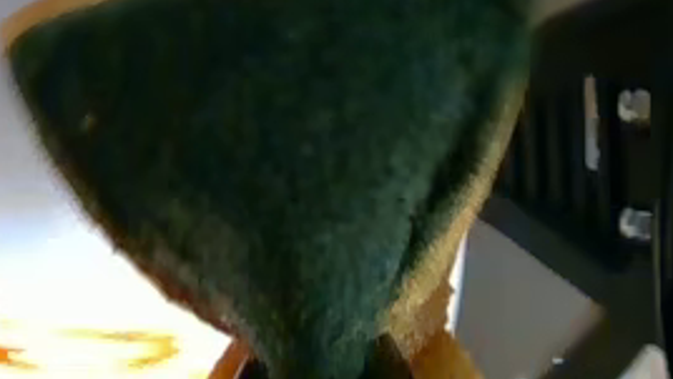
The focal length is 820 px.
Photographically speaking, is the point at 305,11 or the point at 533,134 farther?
the point at 533,134

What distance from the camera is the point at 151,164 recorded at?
0.076 meters

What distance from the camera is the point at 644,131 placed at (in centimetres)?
14.3

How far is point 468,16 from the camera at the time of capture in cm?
7.7

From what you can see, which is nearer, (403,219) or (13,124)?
(403,219)

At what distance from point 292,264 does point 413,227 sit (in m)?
0.012

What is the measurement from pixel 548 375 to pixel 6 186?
0.592 ft

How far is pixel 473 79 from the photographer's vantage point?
0.260 feet

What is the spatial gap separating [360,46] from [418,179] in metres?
0.014

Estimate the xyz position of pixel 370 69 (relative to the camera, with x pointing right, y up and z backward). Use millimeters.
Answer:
(3, 11, -75)

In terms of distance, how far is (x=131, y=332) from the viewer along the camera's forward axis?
15.8cm

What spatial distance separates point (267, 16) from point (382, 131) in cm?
1.5

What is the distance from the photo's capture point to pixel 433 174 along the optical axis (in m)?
0.080

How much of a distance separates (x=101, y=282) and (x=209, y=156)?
86 millimetres

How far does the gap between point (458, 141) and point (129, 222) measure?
0.032 meters

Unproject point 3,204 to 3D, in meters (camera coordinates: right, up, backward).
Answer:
(-0.056, -0.002, -0.139)

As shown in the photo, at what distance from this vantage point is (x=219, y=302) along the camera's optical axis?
0.080 m

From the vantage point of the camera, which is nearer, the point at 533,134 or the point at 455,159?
the point at 455,159

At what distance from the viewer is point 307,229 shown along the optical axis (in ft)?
0.254

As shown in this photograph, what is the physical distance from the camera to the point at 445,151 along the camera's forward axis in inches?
3.14

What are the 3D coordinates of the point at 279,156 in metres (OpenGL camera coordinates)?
(-0.005, 0.003, -0.075)
